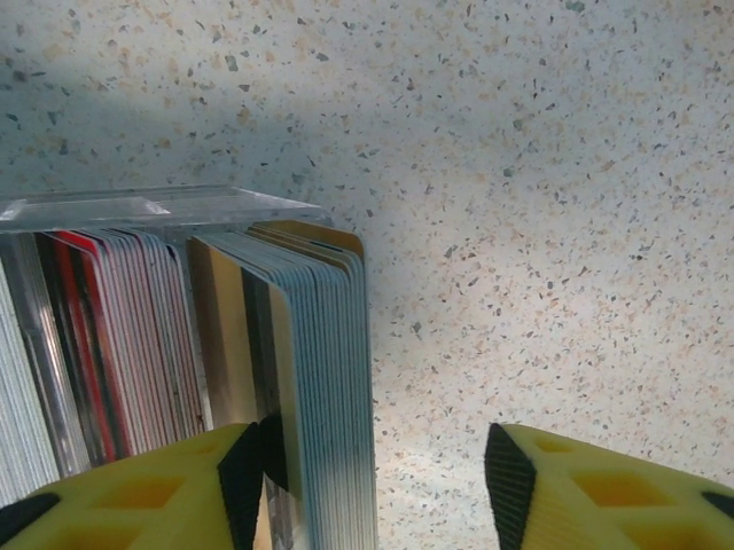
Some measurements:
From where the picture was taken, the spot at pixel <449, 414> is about 19.1 cm away.
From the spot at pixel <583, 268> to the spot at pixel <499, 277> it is 3.8 cm.
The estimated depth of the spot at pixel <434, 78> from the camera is 15.3 cm.
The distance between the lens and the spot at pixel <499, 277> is 17.9 cm.
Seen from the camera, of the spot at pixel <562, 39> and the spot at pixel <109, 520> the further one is the spot at pixel <562, 39>.
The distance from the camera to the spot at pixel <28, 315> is 8.9 cm.
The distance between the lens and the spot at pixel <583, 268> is 18.7 cm.
